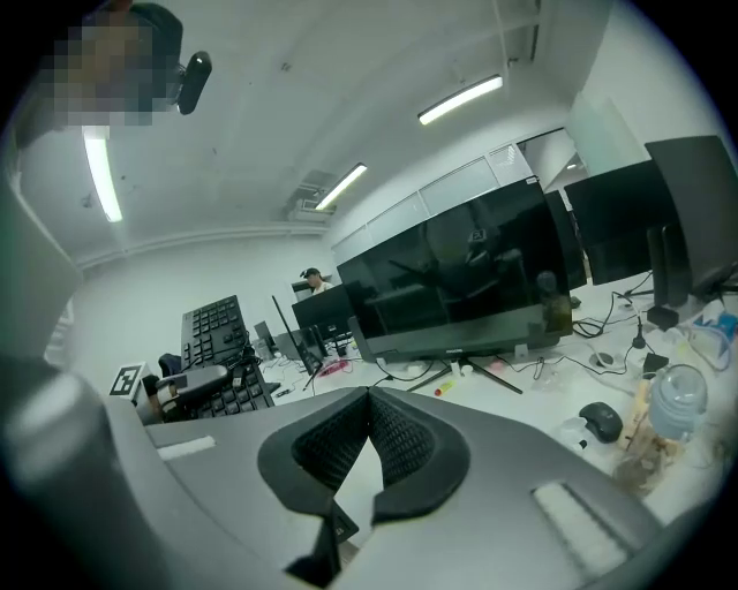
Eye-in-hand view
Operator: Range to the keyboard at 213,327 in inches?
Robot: The depth is 10.4 inches.
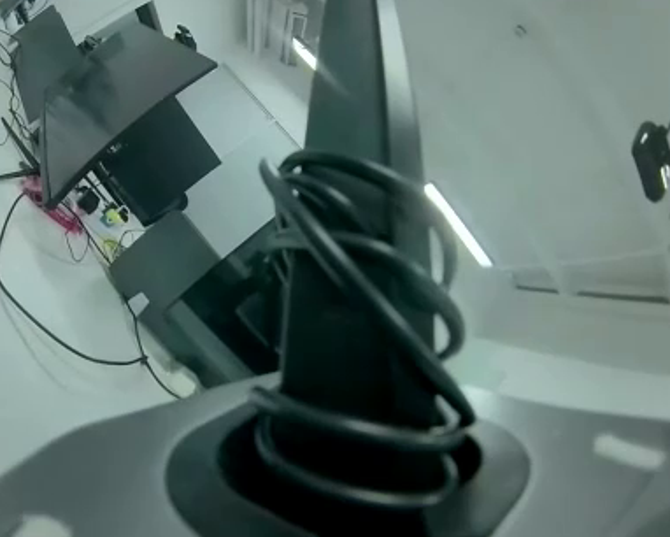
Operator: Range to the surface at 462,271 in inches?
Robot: The depth is 145.0 inches.
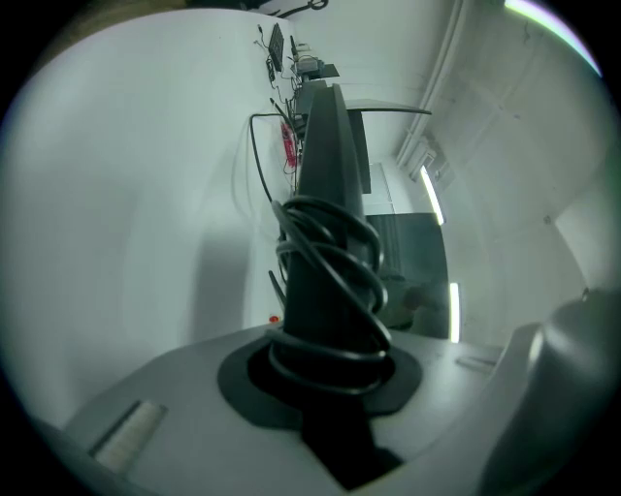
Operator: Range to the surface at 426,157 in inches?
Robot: The depth is 94.8 inches.
